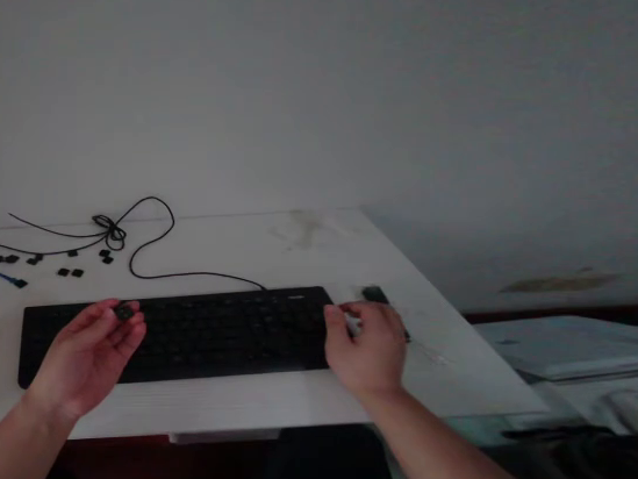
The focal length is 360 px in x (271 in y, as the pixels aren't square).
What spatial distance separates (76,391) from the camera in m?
0.243

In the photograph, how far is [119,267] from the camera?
0.500 metres

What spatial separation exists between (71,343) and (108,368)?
0.160ft

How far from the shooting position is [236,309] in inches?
19.21

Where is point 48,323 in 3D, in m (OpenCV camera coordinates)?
(-0.310, 0.140, 0.366)

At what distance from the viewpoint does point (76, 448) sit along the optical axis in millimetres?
668

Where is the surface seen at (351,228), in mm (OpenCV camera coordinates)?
(45, -22, 713)

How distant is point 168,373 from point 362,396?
0.200m

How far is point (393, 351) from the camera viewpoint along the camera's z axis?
0.458m

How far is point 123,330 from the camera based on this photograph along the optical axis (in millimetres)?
314

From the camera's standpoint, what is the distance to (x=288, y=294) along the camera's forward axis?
54.3 centimetres

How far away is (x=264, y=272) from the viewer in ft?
1.917

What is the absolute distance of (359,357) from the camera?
449mm

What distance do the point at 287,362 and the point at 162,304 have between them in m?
0.175

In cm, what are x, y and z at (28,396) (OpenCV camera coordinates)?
(-21.2, 17.2, 21.9)
